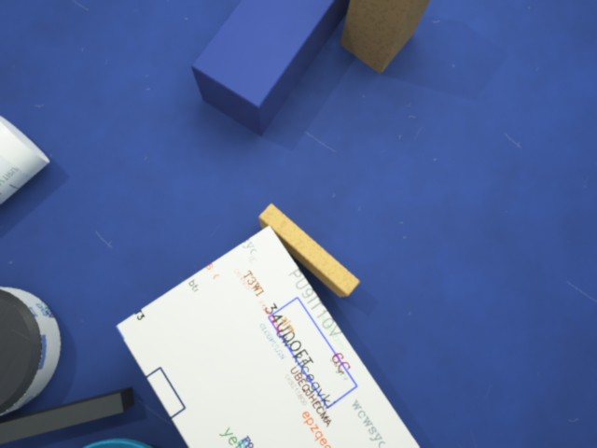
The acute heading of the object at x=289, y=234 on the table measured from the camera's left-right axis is 41 degrees.
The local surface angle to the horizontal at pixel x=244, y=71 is 0 degrees.
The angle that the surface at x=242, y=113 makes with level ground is 90 degrees.
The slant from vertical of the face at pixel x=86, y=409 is 90 degrees.
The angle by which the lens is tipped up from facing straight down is 11 degrees.
